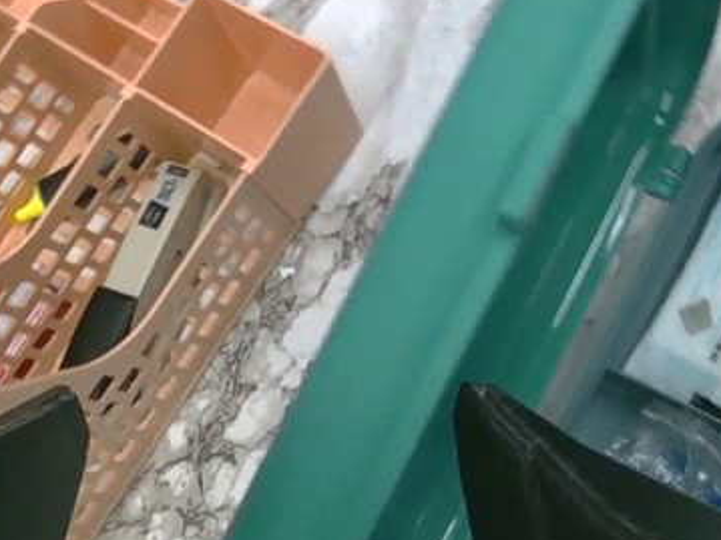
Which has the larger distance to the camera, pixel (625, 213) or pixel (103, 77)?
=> pixel (103, 77)
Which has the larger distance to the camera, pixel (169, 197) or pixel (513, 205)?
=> pixel (169, 197)
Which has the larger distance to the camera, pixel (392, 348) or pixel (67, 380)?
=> pixel (67, 380)
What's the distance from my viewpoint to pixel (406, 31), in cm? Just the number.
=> 46.7
